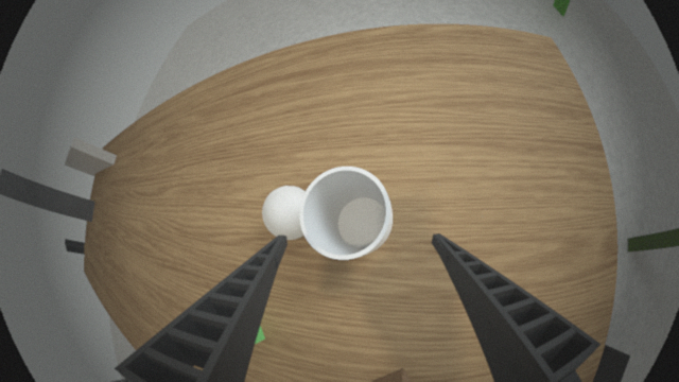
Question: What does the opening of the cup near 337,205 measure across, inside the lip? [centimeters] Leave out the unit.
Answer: 6.2

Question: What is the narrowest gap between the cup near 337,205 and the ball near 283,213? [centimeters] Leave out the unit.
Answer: 1.4

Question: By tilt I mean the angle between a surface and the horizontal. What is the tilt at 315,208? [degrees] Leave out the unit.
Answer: 88

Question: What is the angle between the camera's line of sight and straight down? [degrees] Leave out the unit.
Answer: 22

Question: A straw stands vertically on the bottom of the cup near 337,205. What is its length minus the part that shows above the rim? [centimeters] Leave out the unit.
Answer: 7.4

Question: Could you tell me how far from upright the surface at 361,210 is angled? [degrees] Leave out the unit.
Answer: 90

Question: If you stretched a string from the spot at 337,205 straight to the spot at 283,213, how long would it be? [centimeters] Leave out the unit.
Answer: 5.5

